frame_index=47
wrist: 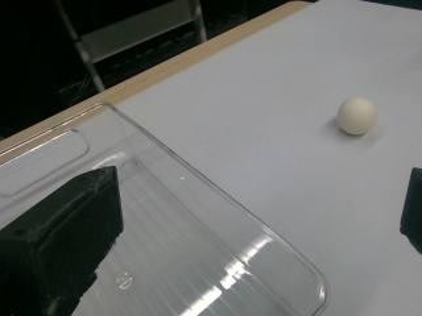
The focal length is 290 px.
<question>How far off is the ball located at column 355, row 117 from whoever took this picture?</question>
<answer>The camera is 29 cm from the ball located at column 355, row 117.</answer>
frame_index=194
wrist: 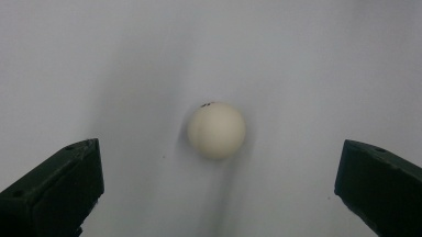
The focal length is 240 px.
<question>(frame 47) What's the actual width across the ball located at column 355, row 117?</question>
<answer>My estimate is 4 cm.</answer>
